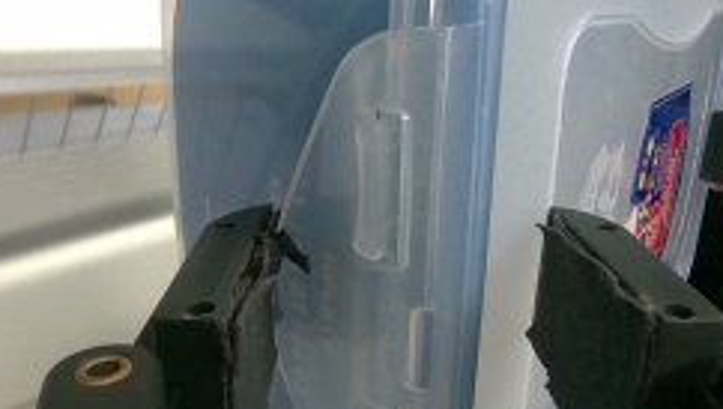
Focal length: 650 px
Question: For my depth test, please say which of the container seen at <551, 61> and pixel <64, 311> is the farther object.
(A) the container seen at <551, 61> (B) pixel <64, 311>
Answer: B

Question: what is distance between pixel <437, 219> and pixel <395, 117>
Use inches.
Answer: 0.6 in

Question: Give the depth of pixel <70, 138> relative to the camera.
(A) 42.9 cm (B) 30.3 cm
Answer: A

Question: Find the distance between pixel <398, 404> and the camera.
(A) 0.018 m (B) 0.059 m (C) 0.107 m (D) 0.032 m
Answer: C

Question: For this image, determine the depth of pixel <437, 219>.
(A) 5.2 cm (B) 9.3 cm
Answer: B

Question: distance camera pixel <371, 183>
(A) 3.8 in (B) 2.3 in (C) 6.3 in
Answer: A

